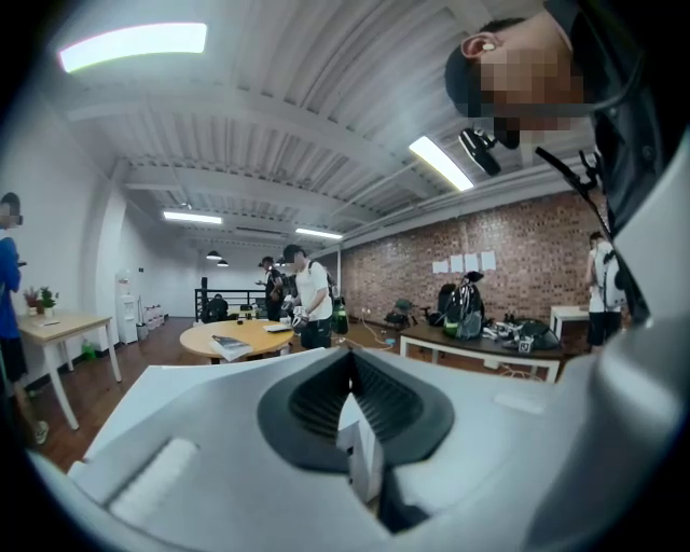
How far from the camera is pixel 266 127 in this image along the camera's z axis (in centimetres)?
140.4

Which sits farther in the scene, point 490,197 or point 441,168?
point 490,197

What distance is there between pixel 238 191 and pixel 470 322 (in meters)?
3.31

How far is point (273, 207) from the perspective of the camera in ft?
11.43

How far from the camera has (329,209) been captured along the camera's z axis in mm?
3103

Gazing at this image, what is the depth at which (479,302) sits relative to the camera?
0.98 meters

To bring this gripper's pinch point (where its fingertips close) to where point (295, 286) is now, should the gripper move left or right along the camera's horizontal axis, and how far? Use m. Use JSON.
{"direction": "left", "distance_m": 0.572}

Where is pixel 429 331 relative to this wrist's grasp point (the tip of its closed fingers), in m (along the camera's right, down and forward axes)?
(0.708, 0.478, 1.132)

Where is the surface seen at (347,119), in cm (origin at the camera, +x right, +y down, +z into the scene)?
(2.4, -163.8, 139.0)

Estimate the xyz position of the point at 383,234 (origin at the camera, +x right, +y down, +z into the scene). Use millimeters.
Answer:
(947, -877, 3964)

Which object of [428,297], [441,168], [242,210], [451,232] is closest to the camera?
[441,168]

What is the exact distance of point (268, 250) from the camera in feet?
15.03

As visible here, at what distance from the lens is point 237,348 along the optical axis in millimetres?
800

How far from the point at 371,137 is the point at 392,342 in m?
3.23

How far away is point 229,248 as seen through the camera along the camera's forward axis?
4153 mm

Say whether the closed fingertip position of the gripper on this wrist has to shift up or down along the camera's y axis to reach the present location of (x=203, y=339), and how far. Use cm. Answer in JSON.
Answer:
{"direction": "down", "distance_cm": 47.0}

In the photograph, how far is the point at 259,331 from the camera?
1271mm

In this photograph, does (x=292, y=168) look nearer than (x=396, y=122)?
No

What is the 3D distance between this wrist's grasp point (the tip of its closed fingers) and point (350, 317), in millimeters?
4972

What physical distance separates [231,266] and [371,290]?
401.5 centimetres

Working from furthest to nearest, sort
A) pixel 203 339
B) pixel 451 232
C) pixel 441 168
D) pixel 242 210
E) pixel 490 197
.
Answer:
1. pixel 242 210
2. pixel 451 232
3. pixel 490 197
4. pixel 441 168
5. pixel 203 339

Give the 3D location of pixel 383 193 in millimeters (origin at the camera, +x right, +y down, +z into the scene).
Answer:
(751, -1511, 3014)

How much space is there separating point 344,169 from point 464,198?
201.7 centimetres

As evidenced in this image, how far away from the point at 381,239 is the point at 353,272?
140.0 centimetres

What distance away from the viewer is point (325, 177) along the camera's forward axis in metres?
2.50

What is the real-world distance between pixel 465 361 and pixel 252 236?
5554 mm
